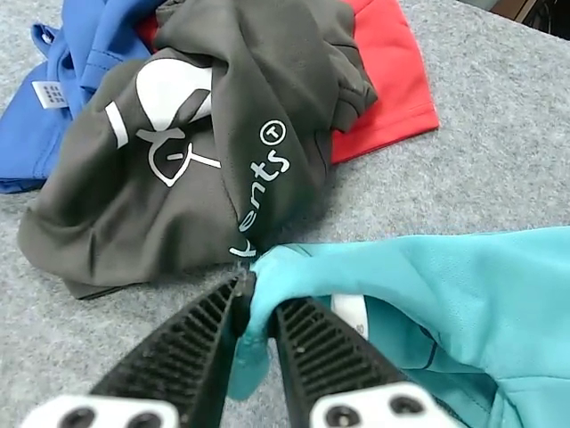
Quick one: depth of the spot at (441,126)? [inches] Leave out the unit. 11.2
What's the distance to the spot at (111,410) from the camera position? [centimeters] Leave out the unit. 7.0
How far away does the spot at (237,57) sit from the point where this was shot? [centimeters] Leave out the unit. 16.4
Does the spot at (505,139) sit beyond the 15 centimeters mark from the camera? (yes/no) Yes.
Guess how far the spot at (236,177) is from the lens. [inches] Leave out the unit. 7.1
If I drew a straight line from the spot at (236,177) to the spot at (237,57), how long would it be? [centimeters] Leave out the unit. 5.0
